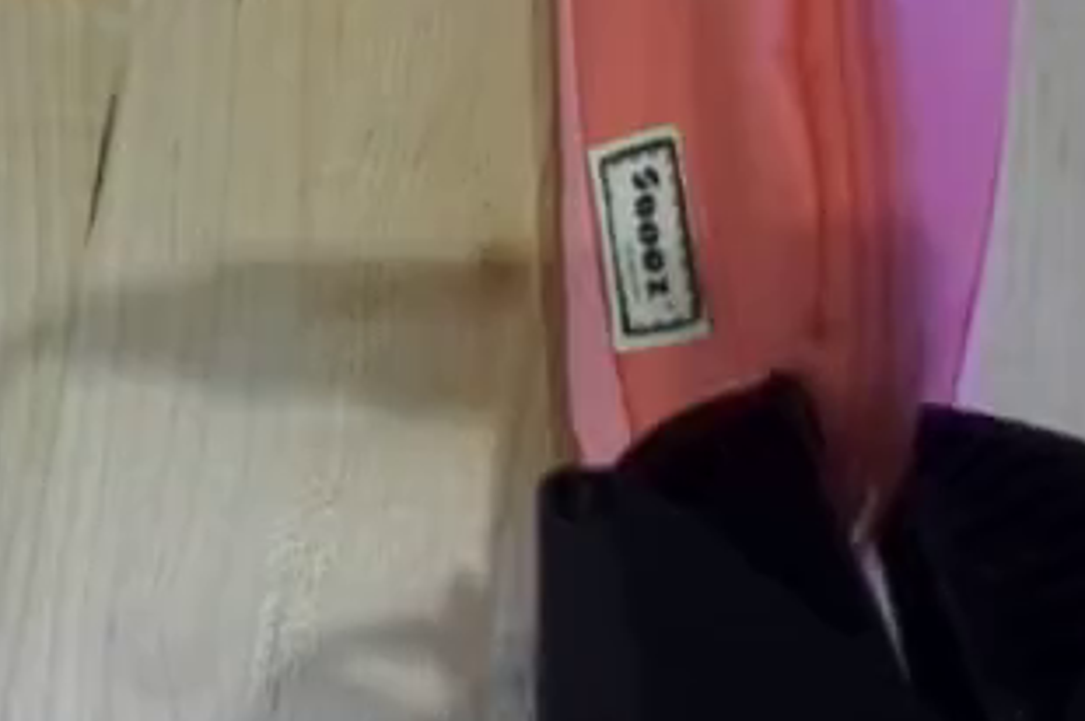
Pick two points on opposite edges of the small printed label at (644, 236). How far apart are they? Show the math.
True size: about 3.6 cm
Endpoints: (629, 136), (662, 344)
Size in pixels = sqrt((662 - 629)^2 + (344 - 136)^2) = 211 px
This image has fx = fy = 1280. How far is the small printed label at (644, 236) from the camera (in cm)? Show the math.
Depth = focal length * true size / size in pixels = 1280 * 3.6 / 211 = 21.8 cm
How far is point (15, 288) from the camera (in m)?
0.26
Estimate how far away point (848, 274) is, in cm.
18.5
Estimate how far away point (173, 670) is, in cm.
25.2
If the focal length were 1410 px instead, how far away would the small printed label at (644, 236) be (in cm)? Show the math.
Depth = focal length * true size / size in pixels = 1410 * 3.6 / 211 = 24.1 cm
